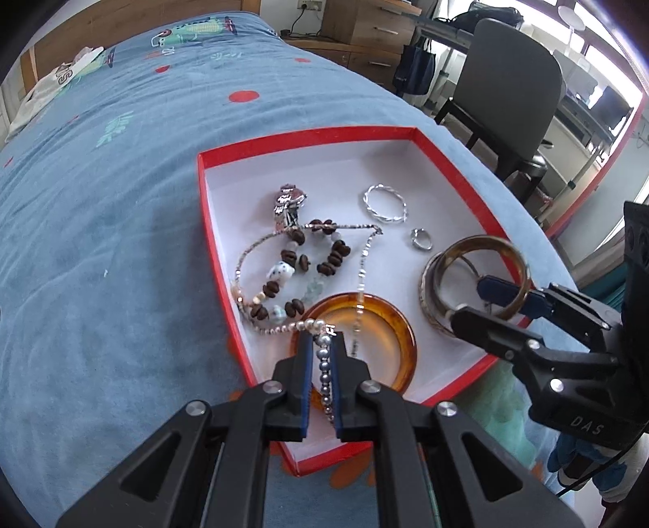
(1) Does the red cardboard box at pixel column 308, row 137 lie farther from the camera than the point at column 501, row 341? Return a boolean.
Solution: true
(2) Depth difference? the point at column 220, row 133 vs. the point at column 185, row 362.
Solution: 10.0 cm
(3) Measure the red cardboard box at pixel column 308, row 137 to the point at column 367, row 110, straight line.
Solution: 17.0 cm
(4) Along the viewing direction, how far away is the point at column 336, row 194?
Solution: 19.6 cm
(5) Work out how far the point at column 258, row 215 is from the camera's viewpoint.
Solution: 17.4 cm
